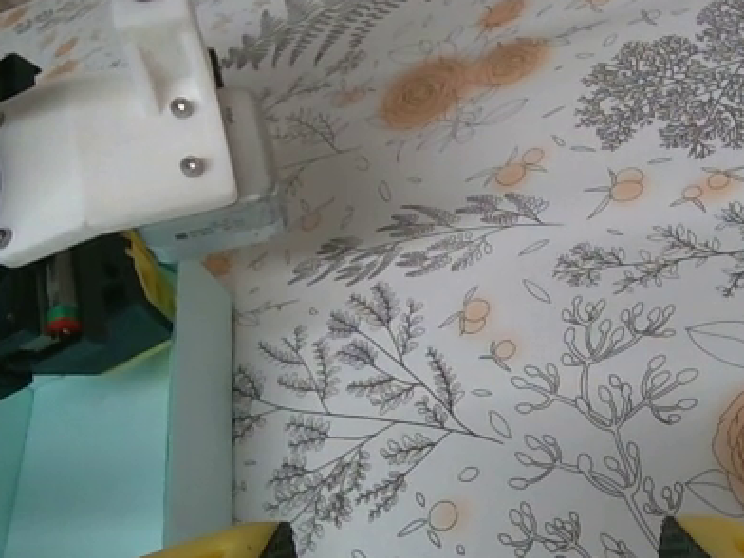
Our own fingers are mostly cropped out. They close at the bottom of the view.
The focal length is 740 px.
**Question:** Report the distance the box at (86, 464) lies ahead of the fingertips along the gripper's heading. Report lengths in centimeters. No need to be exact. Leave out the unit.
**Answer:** 15

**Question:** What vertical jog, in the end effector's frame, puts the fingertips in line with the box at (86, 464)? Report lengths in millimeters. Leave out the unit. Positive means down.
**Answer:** 110

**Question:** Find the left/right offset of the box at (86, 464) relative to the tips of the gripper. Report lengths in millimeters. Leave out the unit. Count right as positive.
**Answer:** -144

